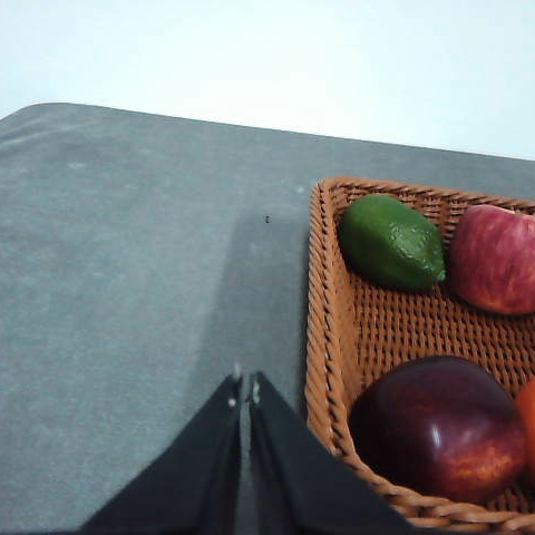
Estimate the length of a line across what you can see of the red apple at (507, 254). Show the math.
Physical size ≈ 6.5 cm
Edges: (496, 312), (515, 213)
Size in pixels = √((515 − 496)² + (312 − 213)²) = 101 px
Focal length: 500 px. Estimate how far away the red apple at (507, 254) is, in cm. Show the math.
Distance = focal length × physical size ÷ size in pixels = 500 × 6.5 ÷ 101 = 32.2 cm
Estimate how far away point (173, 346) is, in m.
0.31
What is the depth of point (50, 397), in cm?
27.0
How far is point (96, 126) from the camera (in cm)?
65.9
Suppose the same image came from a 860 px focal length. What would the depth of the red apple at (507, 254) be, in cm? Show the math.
Distance = focal length × physical size ÷ size in pixels = 860 × 6.5 ÷ 101 = 55.3 cm
